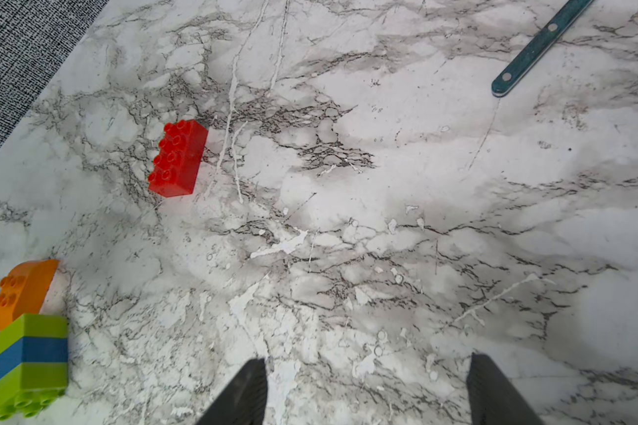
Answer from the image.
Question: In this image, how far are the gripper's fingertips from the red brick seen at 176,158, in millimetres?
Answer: 268 mm

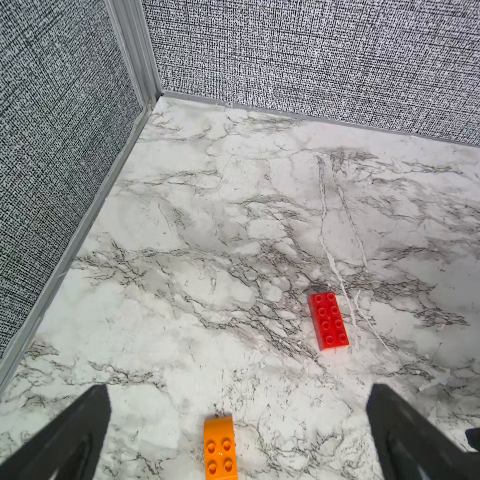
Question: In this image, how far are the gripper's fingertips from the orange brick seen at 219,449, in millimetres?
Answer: 227 mm

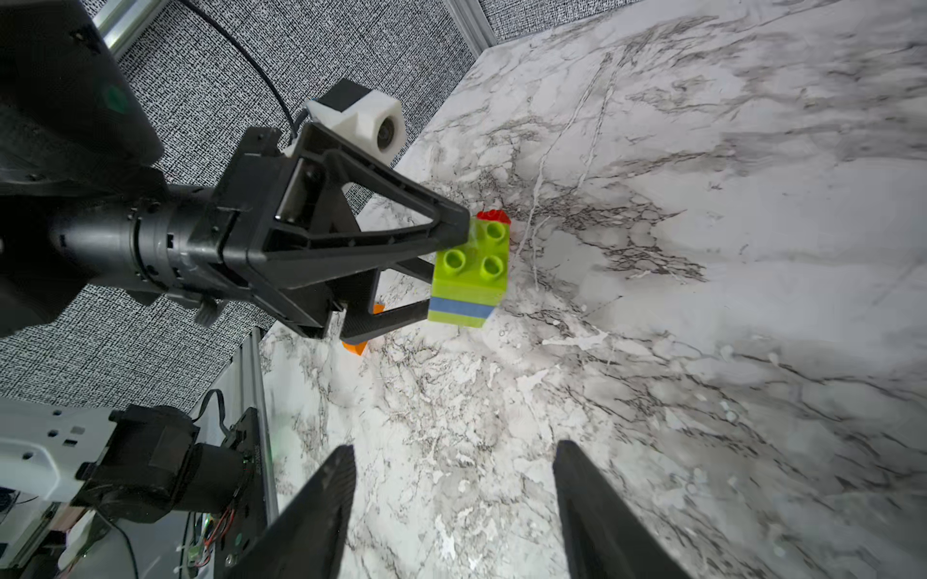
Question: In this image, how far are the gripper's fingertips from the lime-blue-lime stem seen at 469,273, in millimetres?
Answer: 72 mm

